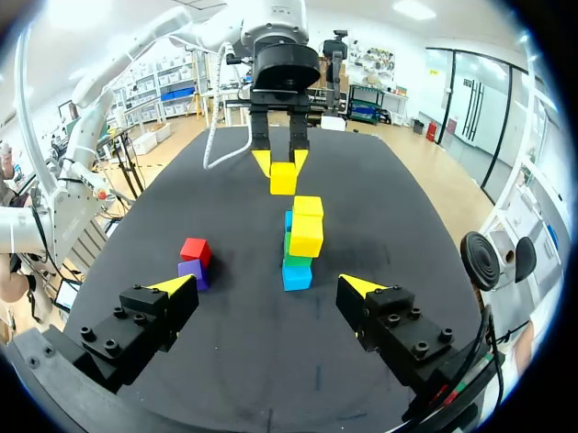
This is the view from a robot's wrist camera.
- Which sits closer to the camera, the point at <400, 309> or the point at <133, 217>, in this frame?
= point at <400, 309>
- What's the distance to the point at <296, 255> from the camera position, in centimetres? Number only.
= 21.0
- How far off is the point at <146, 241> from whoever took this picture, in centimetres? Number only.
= 26.2
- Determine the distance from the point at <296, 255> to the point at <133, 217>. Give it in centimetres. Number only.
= 33.1
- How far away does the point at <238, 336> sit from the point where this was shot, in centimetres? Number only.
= 18.2
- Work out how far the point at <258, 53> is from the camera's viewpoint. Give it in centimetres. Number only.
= 16.8
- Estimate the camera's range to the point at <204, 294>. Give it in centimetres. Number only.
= 21.5
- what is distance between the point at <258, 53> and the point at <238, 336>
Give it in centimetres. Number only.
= 32.9
